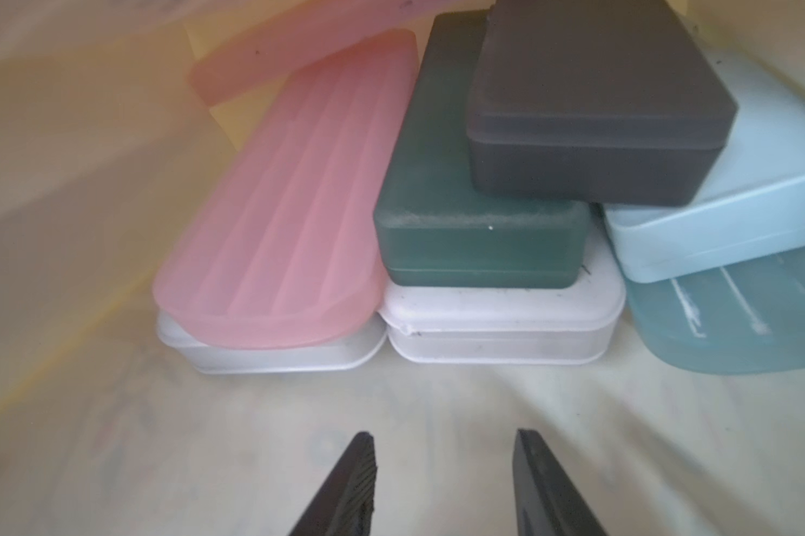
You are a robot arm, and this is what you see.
Q1. Starting from the middle of the photo, should the arm slide left or right to avoid the dark grey case located at (598, 79)?
A1. Left

Q2. Would the centre of the photo get closer to the dark grey case located at (598, 79) if the dark grey case located at (598, 79) were nudged slightly leftward?
A2. Yes

Q3. Suppose the arm on whichever side of the frame is closer handles the pale blue case located at (737, 187). Is that the left-side arm?
A3. No

